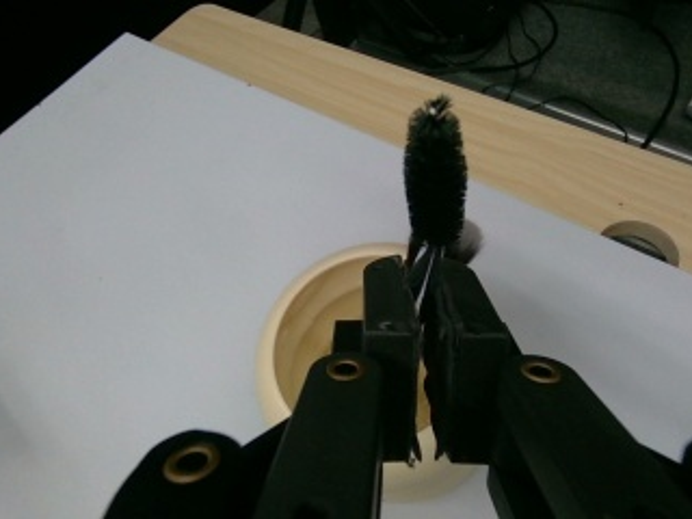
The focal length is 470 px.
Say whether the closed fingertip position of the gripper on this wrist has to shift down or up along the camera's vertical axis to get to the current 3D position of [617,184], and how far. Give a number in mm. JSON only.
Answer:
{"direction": "up", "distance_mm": 59}

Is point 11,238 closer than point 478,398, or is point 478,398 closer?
point 478,398

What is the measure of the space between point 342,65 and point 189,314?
277mm

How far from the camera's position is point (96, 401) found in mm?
313

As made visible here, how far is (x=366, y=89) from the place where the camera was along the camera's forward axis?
1.408 ft

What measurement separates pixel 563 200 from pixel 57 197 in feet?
1.369

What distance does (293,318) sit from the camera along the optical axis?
204 mm

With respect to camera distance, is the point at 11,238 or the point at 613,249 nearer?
the point at 613,249

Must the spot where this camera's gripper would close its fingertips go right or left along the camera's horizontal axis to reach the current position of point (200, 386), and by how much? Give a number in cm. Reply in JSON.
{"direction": "left", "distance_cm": 10.5}

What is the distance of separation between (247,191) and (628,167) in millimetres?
283

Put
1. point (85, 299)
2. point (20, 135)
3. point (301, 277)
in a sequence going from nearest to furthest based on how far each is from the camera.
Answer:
point (301, 277) < point (85, 299) < point (20, 135)

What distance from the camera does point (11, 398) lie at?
329 mm

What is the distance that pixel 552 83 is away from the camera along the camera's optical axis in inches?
47.62

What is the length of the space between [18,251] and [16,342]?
0.087 metres

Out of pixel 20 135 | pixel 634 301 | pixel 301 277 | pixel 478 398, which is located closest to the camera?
pixel 478 398

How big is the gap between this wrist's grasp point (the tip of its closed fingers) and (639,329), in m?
0.206

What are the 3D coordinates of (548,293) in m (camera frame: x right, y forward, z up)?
(0.121, 0.274, -0.020)

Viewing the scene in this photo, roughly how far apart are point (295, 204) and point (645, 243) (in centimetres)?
24.2

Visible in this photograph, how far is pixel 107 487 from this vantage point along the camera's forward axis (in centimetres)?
28.2

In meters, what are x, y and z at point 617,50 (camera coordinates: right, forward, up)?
(0.720, 1.206, 0.554)

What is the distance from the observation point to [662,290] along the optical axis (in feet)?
0.848

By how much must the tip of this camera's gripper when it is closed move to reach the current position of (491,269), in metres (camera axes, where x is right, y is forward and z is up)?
(0.077, 0.178, 0.000)

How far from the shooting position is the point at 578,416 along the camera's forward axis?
60mm

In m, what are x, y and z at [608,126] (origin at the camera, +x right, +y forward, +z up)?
(0.636, 1.103, 0.322)

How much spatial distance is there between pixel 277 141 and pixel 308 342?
8.64 inches

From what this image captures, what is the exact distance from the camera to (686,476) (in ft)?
0.180

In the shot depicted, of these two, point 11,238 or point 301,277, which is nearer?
point 301,277
